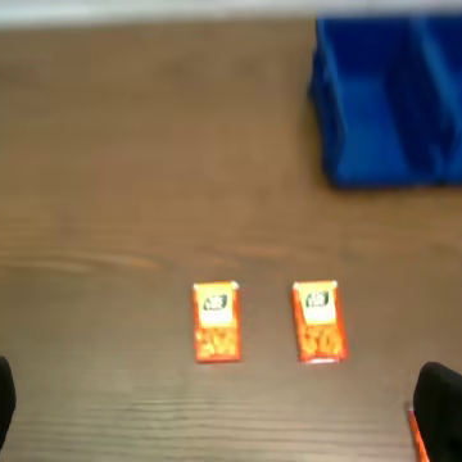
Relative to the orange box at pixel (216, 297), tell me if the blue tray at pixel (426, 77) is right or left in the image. right
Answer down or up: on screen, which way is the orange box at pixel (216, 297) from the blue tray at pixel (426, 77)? down
